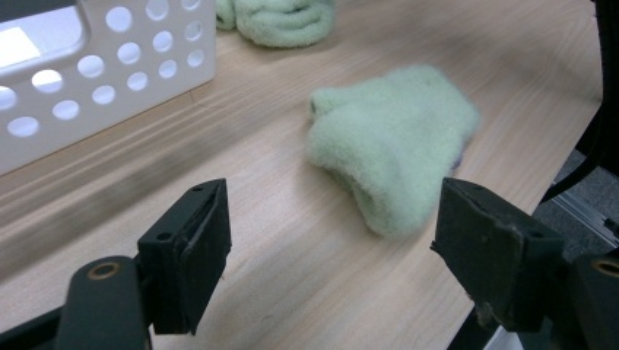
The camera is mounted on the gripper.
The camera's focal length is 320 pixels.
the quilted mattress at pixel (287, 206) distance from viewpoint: no quilted mattress in view
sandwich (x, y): can't see any sandwich
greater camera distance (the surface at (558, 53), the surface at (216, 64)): the surface at (558, 53)
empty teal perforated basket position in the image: empty teal perforated basket not found
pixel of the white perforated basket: (110, 66)
